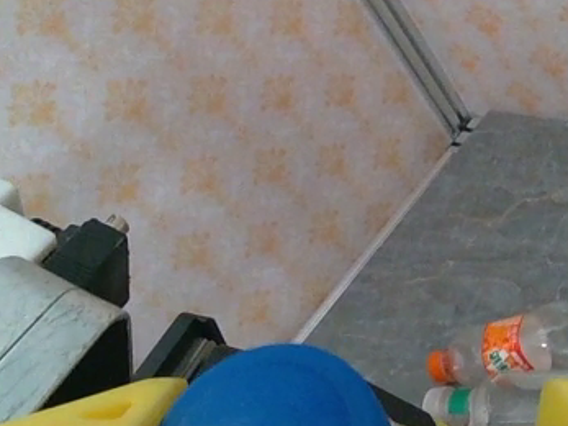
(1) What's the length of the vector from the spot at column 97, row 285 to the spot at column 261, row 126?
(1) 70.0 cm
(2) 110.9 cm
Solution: (1)
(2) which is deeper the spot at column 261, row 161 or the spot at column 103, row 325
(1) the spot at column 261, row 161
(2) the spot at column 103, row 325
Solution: (1)
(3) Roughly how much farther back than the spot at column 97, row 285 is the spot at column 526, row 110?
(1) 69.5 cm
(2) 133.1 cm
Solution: (1)
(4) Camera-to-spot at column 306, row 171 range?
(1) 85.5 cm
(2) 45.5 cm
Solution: (1)
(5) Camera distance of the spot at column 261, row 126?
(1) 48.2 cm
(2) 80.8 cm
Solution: (2)
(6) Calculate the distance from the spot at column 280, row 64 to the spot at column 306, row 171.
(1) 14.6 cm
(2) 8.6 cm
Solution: (1)
